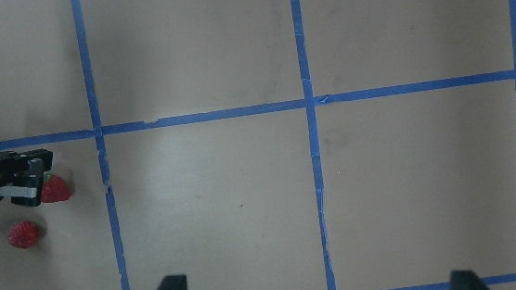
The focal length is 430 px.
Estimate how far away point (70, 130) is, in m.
0.49
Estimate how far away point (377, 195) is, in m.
0.50
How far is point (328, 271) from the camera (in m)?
0.51
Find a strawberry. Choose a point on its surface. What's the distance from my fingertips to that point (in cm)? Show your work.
Where the fingertips would meet: at (316, 283), depth ≈ 16.0 cm
Strawberry: at (56, 191), depth ≈ 48.1 cm
Ahead = object depth − fingertip depth = 48.1 − 16.0 = 32.1 cm
Right of the fingertips ≈ -26.7 cm
Down from the fingertips ≈ 1.3 cm
Distance = √(ahead² + right² + down²) = √(32.1² + (-26.7)² + 1.3²) = 41.8 cm
